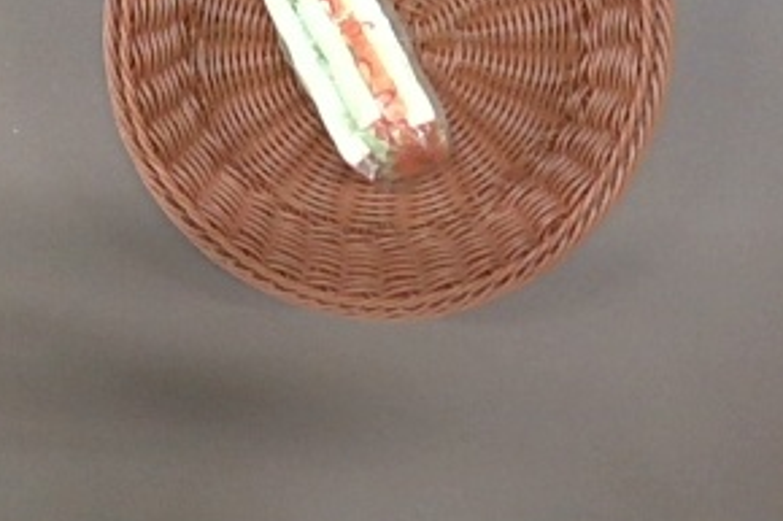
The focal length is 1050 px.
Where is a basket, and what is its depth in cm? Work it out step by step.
Position in the image: (568, 160)
Edge pixels: (103, 26), (670, 26)
Apparent span = 670 − 103 = 567 px
Actual span ≈ 29.0 cm
Distance from the camera = focal length × actual span / apparent span = 1050 × 29.0 / 567 = 53.7 cm
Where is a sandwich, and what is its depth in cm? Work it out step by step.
Position in the image: (346, 47)
Edge pixels: (294, 74), (392, 21)
Apparent span = √((392 − 294)² + (74 − 21)²) = 111 px
Actual span ≈ 5.3 cm
Distance from the camera = focal length × actual span / apparent span = 1050 × 5.3 / 111 = 50.1 cm
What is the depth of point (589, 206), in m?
0.563
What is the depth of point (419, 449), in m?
0.666
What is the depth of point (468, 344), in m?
0.645
